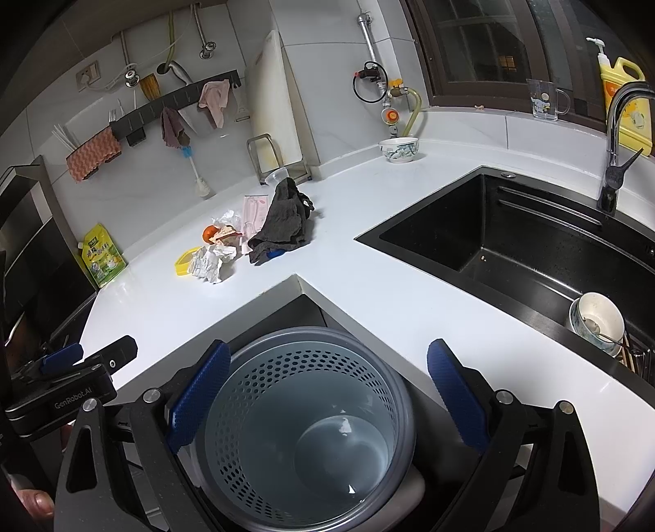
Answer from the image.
What's the distance between the dark grey rag at (285, 219) and the grey perforated trash bin at (303, 426)? Use m. Return JSON.
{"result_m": 0.377}
camera to the black sink at (512, 242) longer than camera to the spot at pixel (278, 431)? Return JSON.
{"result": true}
For this image, determine the depth of the dark grey rag at (285, 219). Use m. Return JSON.
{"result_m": 0.377}
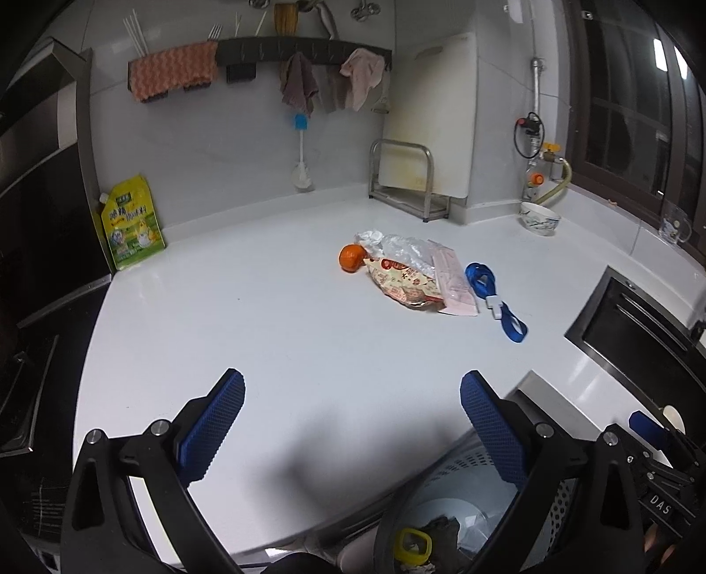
What's the distance between the spot at pixel (491, 433) and the yellow pouch at (130, 223)? Use m. Return JSON.
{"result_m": 0.642}
camera to the blue strap at (499, 300) longer than camera to the board rack at (406, 186)? Return JSON.
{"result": false}
For this image, determine the depth of the pink packet at (455, 283). Use m. Return JSON.
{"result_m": 0.351}
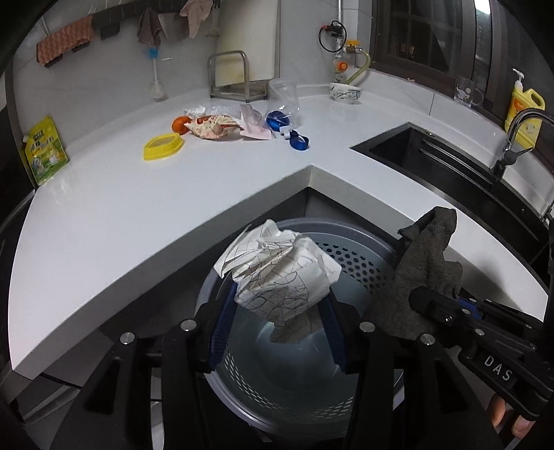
What's the distance between the counter at (121, 200) and the orange fruit at (179, 124)? Use m. Return JSON.
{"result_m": 0.207}
camera to the black sink at (432, 159) longer than camera to the yellow lid at (162, 147)? Return JSON.
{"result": true}
For this image, determine the depth of the open grey perforated trash bin at (353, 258). Use m. Return JSON.
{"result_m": 0.300}
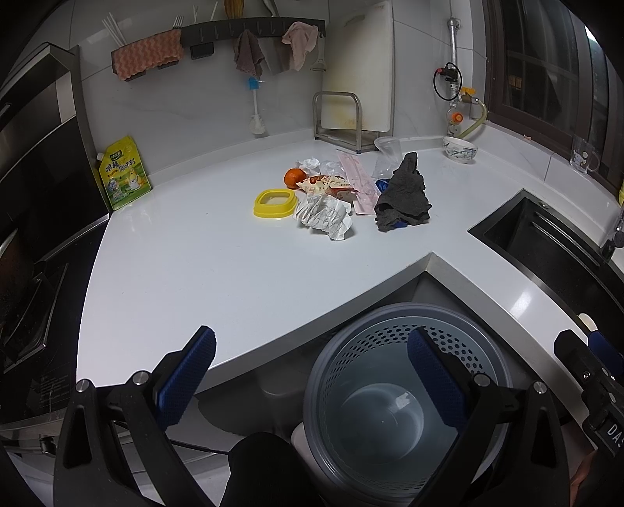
What's the distance between the pink packet at (361, 183) and the patterned bowl at (460, 150)? Use m. Return JSON.
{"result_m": 0.419}
camera to the cutting board at (359, 70) longer than camera to the grey perforated trash bin at (402, 410)? Return JSON.
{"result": true}
For this image, determine the depth of the red snack wrapper at (326, 184). Use m. Return JSON.
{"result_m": 0.378}
